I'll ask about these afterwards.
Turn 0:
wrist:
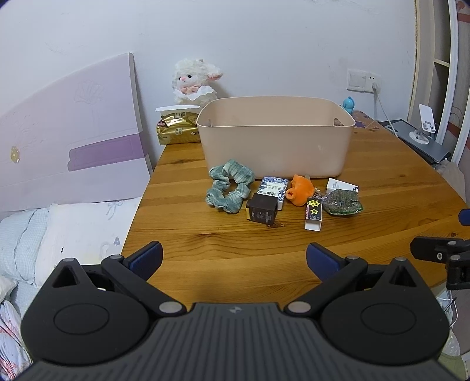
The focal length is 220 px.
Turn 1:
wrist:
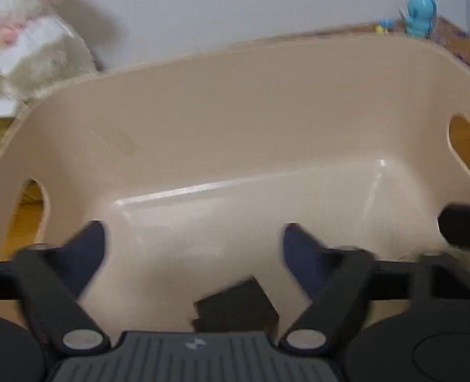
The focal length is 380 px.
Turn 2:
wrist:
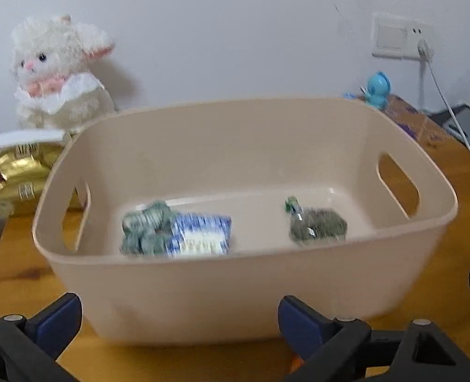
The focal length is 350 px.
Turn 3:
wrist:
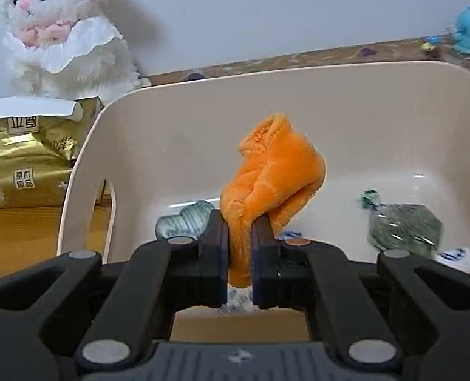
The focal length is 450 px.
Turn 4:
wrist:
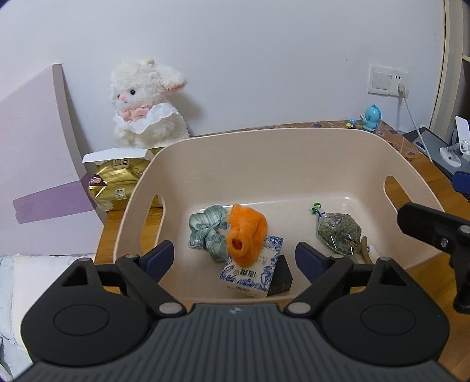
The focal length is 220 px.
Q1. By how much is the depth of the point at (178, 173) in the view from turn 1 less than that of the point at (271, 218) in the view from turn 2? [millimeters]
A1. 65

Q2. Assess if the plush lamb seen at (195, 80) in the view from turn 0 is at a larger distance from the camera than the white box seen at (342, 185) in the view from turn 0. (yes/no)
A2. Yes

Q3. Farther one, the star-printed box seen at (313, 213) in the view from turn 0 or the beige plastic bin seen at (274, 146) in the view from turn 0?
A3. beige plastic bin

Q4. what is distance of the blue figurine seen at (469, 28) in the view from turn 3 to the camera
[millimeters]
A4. 565

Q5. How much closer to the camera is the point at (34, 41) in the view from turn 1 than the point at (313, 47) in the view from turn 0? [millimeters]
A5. 305

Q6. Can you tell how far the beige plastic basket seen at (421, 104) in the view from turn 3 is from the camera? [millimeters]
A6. 362

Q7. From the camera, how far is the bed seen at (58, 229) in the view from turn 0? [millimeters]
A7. 730

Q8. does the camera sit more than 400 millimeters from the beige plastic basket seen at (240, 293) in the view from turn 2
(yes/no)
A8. No

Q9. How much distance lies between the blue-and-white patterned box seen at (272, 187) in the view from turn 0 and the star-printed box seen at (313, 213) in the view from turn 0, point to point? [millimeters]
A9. 88

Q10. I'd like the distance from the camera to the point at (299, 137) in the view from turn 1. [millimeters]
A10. 304

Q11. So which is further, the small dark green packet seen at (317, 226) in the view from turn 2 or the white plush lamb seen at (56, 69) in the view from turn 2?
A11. white plush lamb

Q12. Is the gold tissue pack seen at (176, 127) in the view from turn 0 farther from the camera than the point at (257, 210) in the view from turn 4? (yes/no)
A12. Yes

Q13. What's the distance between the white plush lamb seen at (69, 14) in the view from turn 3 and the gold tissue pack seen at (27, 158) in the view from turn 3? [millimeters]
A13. 157

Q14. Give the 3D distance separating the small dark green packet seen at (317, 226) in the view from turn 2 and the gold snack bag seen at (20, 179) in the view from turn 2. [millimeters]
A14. 353

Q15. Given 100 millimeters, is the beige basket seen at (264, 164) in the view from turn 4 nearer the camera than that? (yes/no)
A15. No

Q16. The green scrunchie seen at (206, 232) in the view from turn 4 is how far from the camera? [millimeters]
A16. 272

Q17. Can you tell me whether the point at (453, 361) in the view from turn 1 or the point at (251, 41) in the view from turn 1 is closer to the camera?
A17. point at (453, 361) in the view from turn 1

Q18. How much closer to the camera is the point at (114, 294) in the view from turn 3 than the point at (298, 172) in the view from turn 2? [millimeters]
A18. 318

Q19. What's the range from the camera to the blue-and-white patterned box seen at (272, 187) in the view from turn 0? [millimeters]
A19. 372

